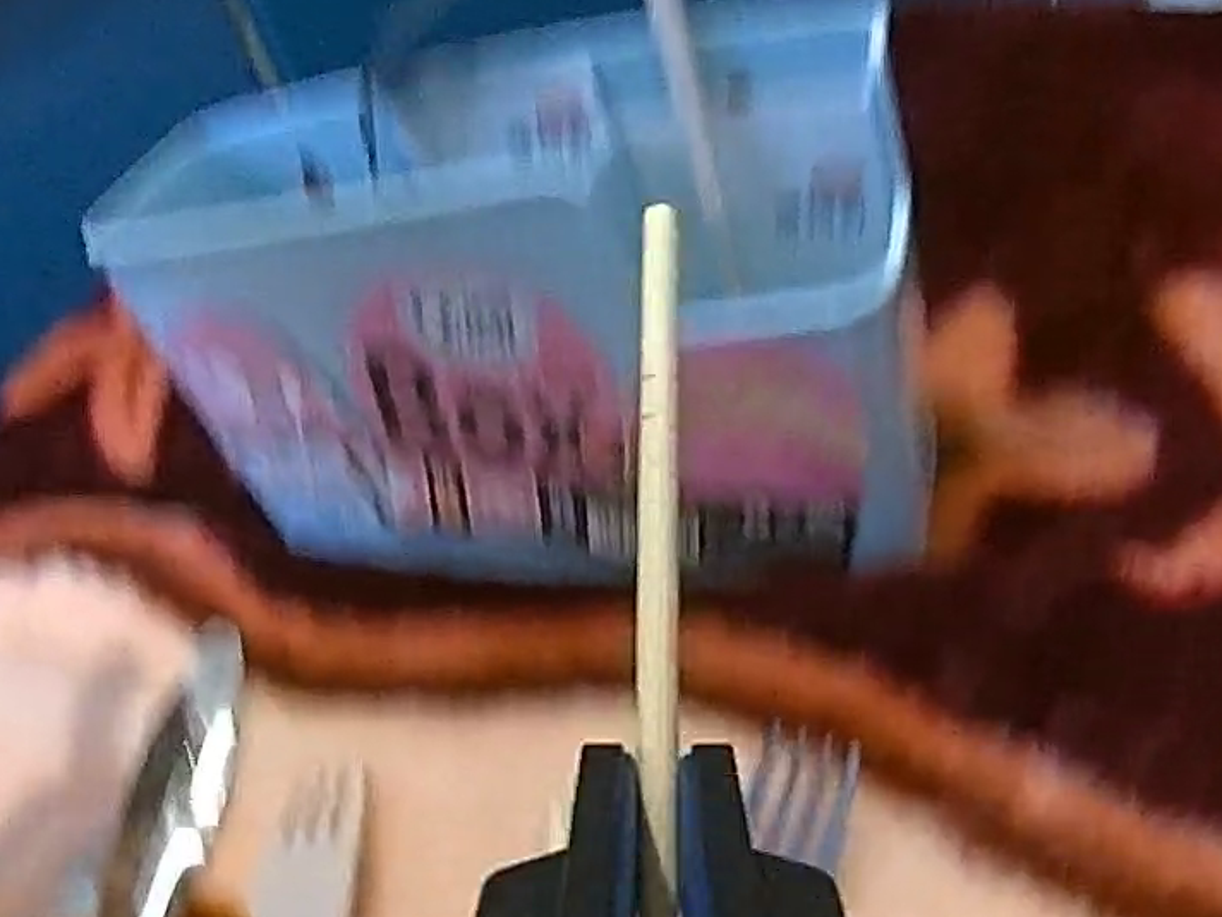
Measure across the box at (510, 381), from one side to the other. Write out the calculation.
Physical span: about 13.3 cm
Edge pixels: (484, 42), (526, 581)
Apparent span = sqrt((526 - 484)^2 + (581 - 42)^2) = 541 px
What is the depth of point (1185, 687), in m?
0.19
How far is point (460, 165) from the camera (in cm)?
25.0
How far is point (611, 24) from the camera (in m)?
0.89
